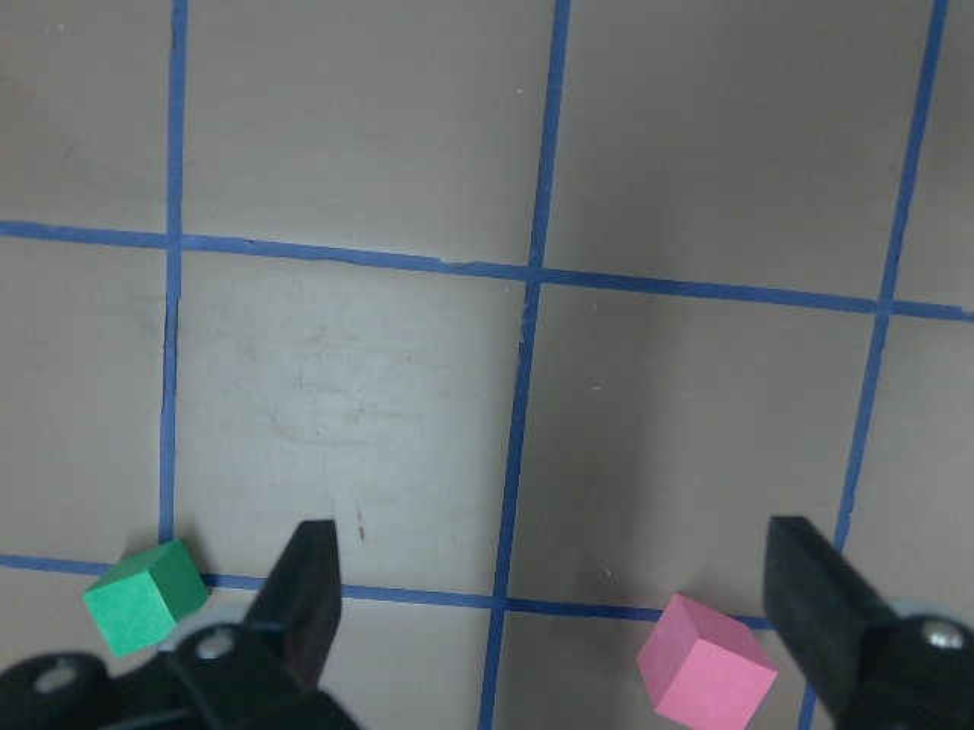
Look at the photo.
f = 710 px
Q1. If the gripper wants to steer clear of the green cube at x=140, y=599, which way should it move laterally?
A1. right

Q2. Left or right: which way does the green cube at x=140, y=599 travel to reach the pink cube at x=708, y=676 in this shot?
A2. right

